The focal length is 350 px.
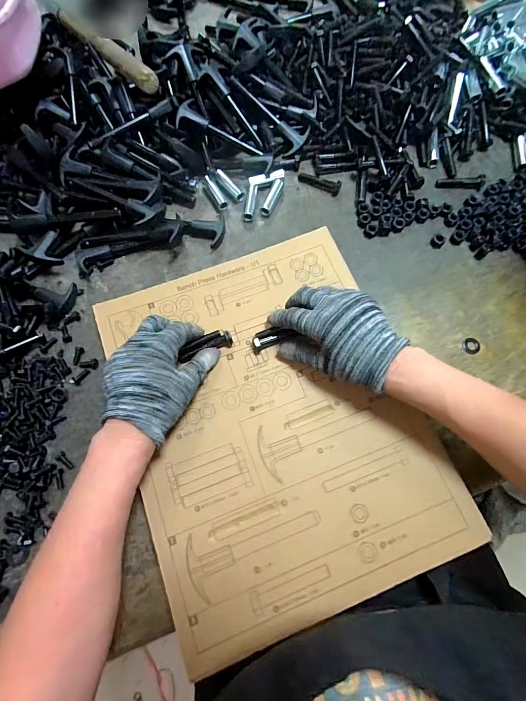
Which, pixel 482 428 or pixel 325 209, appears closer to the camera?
pixel 482 428

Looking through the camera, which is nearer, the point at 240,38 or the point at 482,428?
the point at 482,428

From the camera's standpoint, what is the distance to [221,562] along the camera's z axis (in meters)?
0.329

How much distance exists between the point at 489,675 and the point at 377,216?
448 millimetres

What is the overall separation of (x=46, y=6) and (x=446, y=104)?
669mm

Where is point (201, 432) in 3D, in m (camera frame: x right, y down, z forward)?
(-0.065, 0.086, 0.369)

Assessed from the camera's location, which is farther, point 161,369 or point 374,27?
point 374,27

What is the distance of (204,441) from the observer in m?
0.366

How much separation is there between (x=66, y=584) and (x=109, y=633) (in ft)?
0.198

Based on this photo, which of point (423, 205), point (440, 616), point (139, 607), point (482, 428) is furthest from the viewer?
point (423, 205)

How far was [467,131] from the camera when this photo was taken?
49.2 centimetres

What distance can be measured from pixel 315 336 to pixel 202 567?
24.0cm

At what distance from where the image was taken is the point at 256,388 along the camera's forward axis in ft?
1.264

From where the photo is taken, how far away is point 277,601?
12.44 inches

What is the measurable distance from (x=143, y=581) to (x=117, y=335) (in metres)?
0.254

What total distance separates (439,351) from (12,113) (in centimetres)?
69.9

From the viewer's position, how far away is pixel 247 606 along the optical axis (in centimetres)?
31.5

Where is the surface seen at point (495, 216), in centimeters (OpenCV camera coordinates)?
(30.3, -17.5, 45.8)

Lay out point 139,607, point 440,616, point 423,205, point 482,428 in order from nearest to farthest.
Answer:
point 440,616, point 482,428, point 139,607, point 423,205

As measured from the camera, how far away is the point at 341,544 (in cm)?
33.3

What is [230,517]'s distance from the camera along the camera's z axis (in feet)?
1.128

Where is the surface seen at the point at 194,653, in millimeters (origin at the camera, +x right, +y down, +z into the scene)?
(-58, 260, 301)

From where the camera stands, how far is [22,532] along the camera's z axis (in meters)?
0.344
